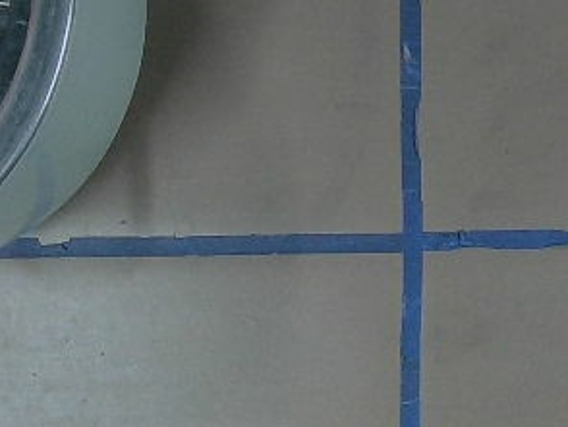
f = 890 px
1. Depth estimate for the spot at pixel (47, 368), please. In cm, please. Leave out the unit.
46.6
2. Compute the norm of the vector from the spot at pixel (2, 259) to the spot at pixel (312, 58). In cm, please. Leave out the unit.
18.6
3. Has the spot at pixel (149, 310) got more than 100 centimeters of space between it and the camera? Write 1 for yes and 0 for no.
0
